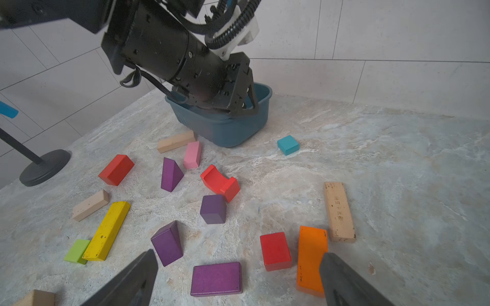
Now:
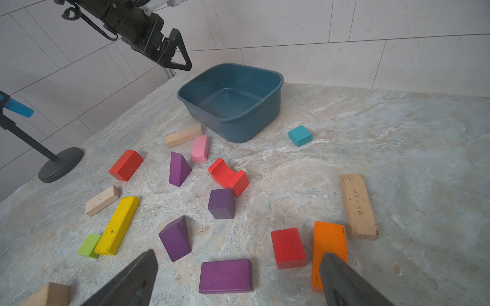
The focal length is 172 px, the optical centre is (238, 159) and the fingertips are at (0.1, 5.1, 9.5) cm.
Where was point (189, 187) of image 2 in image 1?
[181, 192]
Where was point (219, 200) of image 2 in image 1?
[211, 205]
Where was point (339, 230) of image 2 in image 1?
[322, 234]
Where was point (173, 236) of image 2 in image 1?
[166, 241]
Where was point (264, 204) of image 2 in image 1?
[254, 210]
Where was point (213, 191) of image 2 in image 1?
[205, 196]
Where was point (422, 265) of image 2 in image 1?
[392, 265]
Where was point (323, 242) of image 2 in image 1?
[308, 245]
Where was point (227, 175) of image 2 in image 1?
[219, 181]
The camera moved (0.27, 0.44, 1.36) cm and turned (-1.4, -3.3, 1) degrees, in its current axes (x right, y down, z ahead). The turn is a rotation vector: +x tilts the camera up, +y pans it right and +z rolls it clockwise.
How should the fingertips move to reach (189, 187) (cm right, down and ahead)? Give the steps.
Match in image 1: (181, 192)
Lens distortion: small
Corrected for the turn = (181, 192) rotated by (1.4, 3.3, -1) degrees = (193, 188)
Disparity in x = 193 - 189 = 4 px, too small to triangulate
Depth ≈ 31.0 cm
Right of the camera ≈ -8.8 cm
Down from the camera ≈ 4.6 cm
Offset = (right, down, depth) - fingertips = (-8.8, 4.6, 31.0) - (0.1, 5.1, 9.5) = (-8.9, -0.5, 21.5) cm
Is that point where the fingertips would close? no
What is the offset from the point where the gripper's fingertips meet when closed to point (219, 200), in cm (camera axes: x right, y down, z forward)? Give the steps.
Match in image 1: (211, 205)
Lens distortion: small
Corrected for the turn = (211, 205) rotated by (1.4, 3.3, -1) degrees = (222, 201)
Disparity in x = 222 - 219 = 3 px, too small to triangulate
Depth ≈ 23.8 cm
Right of the camera ≈ -2.6 cm
Down from the camera ≈ 5.3 cm
Offset = (right, down, depth) - fingertips = (-2.6, 5.3, 23.8) - (0.1, 5.1, 9.5) = (-2.7, 0.2, 14.3) cm
Is that point where the fingertips would close? no
